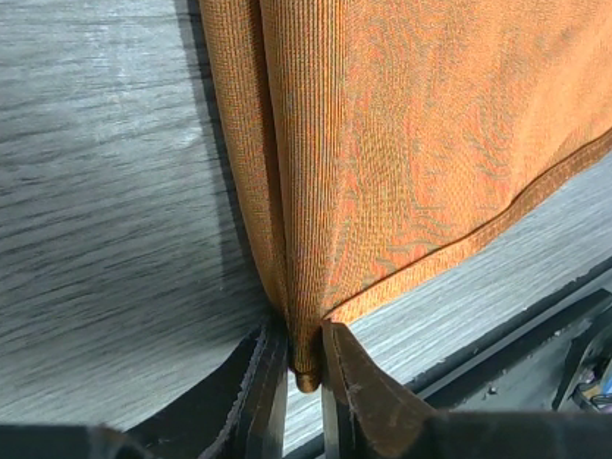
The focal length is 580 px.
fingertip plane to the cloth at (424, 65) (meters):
0.043
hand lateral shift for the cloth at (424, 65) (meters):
right by 0.031
